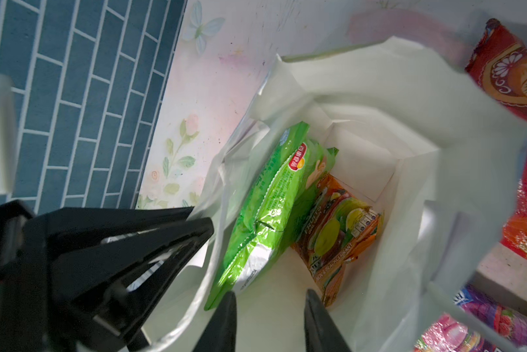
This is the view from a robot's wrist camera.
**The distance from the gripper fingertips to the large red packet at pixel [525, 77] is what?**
0.325 meters

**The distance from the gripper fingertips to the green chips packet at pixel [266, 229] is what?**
0.105 meters

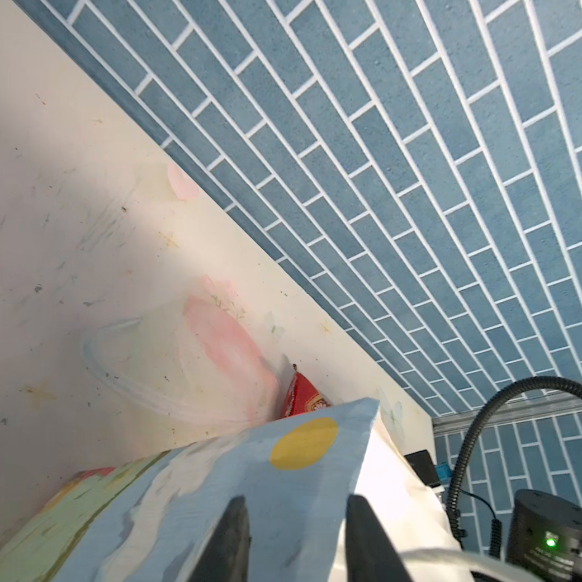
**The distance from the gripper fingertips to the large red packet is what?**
0.409 meters

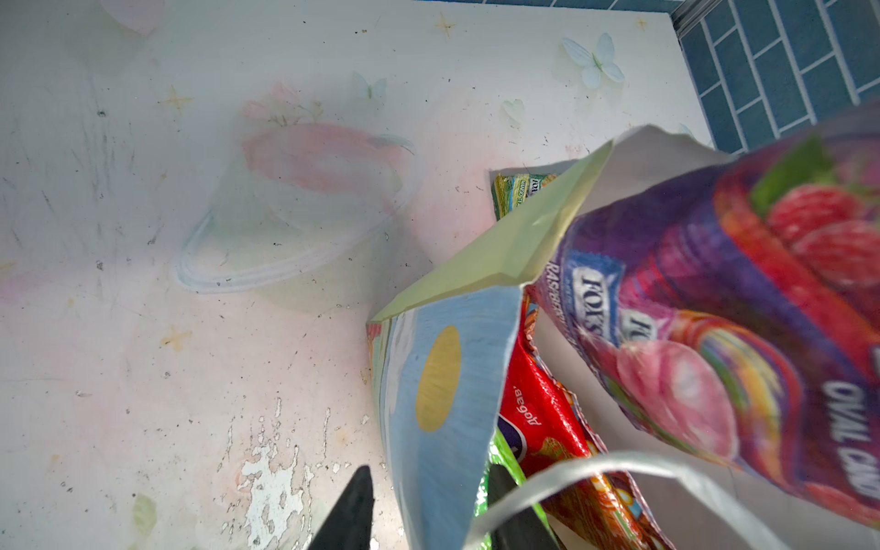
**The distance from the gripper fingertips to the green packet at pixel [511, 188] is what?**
0.328 meters

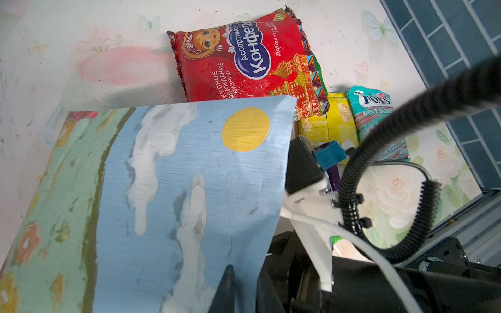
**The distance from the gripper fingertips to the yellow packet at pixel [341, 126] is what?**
0.338 meters

